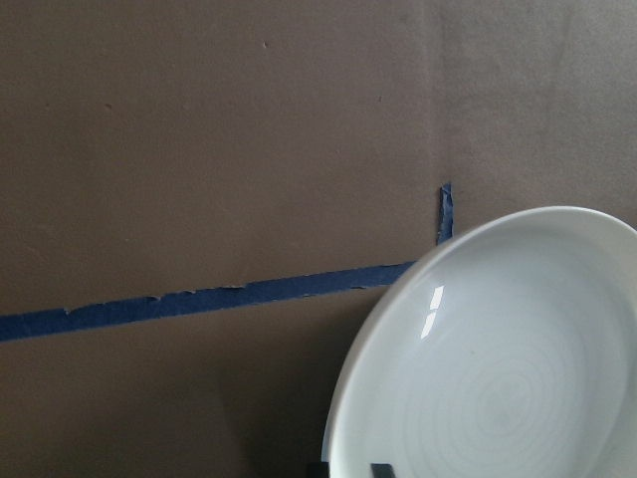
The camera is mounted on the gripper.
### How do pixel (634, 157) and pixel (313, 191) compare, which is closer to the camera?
pixel (313, 191)

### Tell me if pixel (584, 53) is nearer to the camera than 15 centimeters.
No

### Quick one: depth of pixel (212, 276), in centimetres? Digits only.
19.7

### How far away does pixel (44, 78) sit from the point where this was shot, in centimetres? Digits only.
17.5

